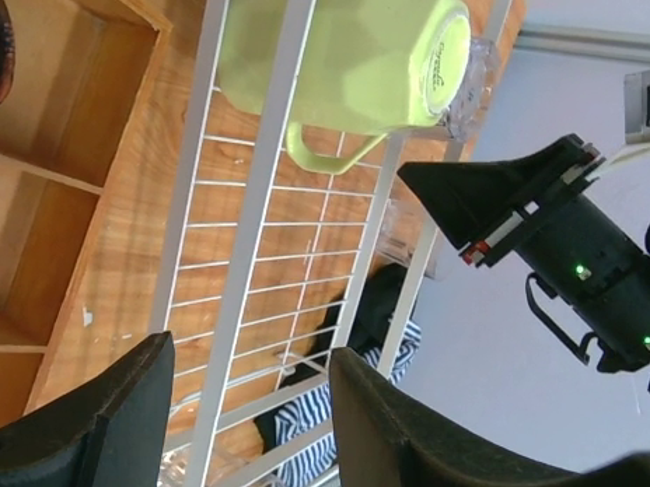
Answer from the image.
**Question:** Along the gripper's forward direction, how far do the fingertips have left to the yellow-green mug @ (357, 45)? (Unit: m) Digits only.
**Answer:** 0.153

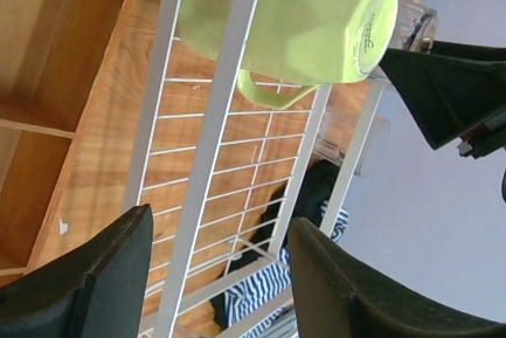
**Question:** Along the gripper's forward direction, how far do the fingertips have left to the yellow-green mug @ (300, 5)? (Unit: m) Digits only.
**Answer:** 0.125

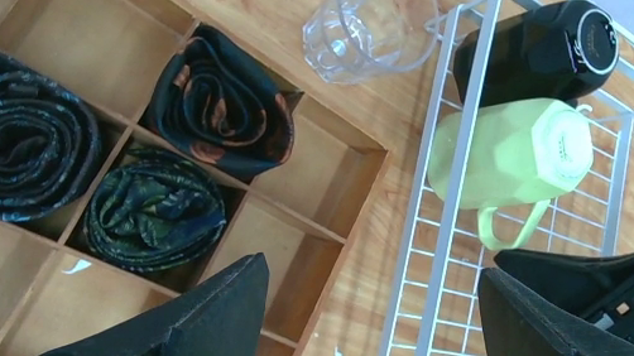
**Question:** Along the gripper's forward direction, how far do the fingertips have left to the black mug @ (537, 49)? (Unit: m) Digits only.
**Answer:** 0.240

